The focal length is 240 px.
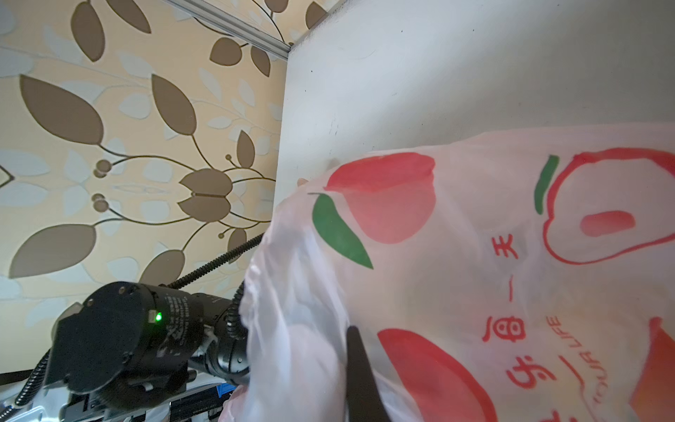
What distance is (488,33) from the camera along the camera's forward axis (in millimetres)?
270

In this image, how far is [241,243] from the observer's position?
2.730 feet

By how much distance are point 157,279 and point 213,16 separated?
73.3cm

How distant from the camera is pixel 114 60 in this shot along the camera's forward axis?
0.585 metres

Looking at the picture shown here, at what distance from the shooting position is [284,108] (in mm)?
716

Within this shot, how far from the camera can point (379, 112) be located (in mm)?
397

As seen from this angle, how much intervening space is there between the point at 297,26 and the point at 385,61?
0.468 m

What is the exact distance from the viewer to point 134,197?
0.640m

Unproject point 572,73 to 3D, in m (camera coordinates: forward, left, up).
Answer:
(0.213, -0.211, 0.114)

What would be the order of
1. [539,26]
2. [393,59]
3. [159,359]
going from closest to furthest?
[159,359], [539,26], [393,59]

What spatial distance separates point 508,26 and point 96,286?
0.970 m

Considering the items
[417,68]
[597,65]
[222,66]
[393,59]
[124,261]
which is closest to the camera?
[597,65]

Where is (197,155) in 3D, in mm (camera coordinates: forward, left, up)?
(716, 431, 152)

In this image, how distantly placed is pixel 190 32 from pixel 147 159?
35.7cm

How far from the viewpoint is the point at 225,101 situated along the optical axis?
0.744 meters

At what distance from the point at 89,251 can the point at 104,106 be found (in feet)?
1.131

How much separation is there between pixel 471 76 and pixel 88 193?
2.776 ft

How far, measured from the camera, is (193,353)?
20.3 centimetres

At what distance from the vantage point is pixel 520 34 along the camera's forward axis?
24.5 centimetres

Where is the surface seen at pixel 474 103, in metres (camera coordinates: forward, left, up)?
(0.277, -0.159, 0.115)

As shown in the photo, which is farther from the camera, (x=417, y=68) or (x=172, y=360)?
(x=417, y=68)

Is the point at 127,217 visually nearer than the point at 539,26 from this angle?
No
